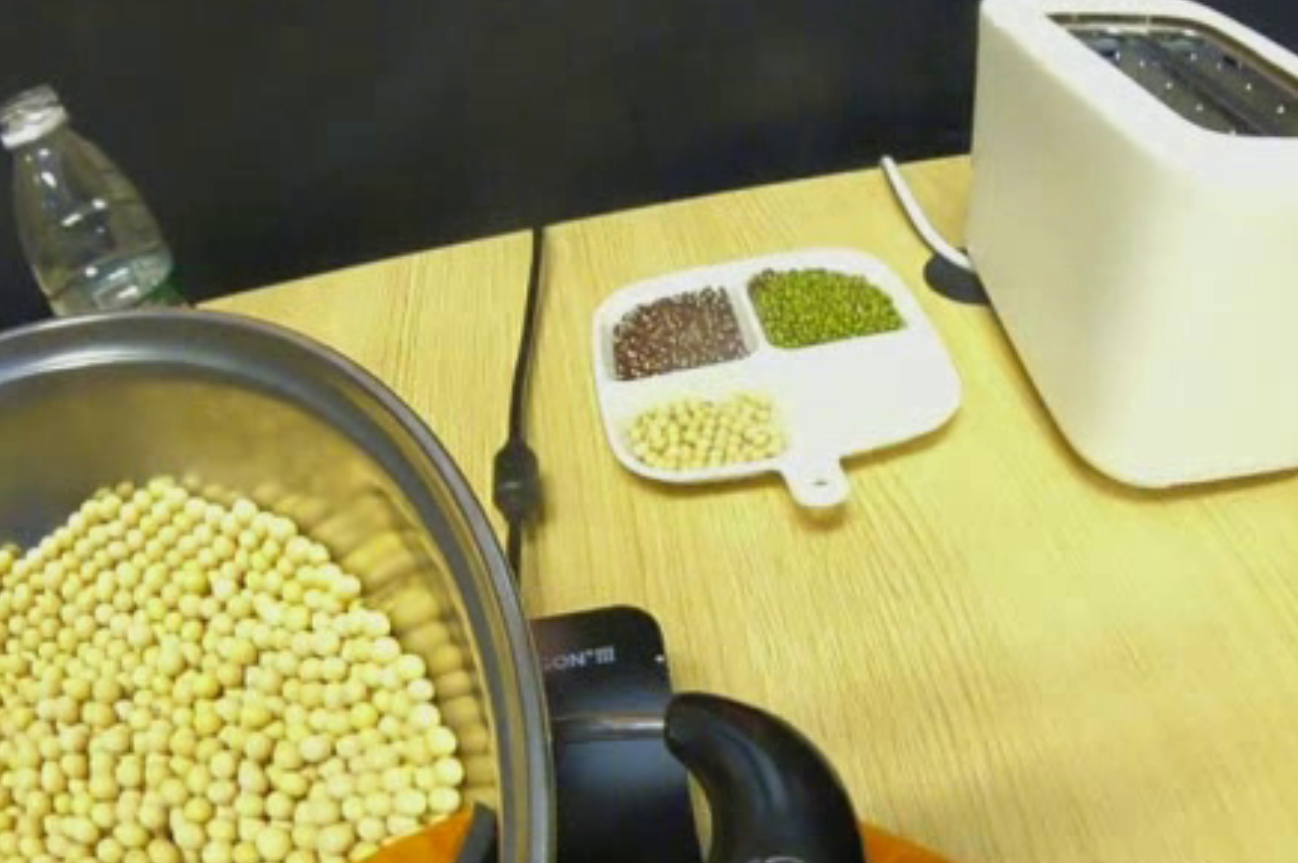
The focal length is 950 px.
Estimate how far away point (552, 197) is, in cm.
61.9
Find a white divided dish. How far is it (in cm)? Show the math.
Pixel: (858, 394)
Opposite edges: (601, 420), (946, 351)
Apparent size = sqrt((946 - 601)^2 + (420 - 351)^2) = 352 px
Actual size ≈ 15.6 cm
Depth = focal length * actual size / apparent size = 950 * 15.6 / 352 = 42.1 cm
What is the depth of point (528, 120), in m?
0.571
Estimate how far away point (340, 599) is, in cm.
20.4
